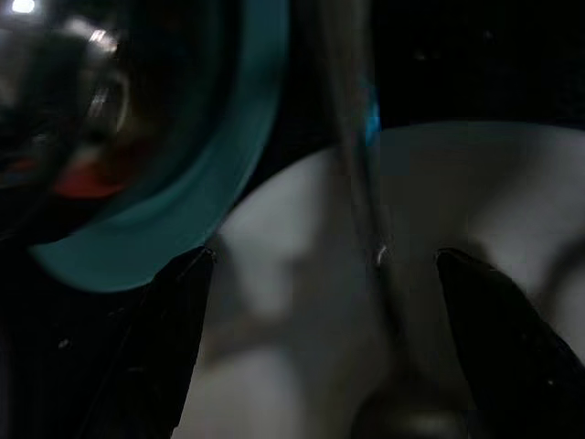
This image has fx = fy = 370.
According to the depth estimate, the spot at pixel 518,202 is 0.099 metres from the camera.
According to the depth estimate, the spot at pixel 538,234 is 0.098 metres from the camera.
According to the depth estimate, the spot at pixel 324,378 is 0.124 metres from the camera.
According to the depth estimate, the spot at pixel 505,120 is 0.106 metres from the camera.
